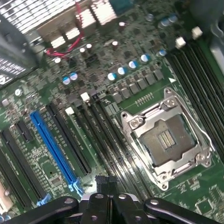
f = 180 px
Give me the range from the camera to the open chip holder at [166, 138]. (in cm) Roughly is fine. Its depth is about 21 centimetres.
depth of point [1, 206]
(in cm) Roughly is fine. 19 centimetres from the camera.
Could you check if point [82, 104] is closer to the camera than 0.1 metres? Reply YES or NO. NO
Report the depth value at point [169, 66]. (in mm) It's roughly 214 millimetres from the lens.
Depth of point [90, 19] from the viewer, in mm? It's roughly 179 millimetres from the lens.
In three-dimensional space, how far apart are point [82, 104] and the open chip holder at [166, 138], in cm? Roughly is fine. Around 10 centimetres.
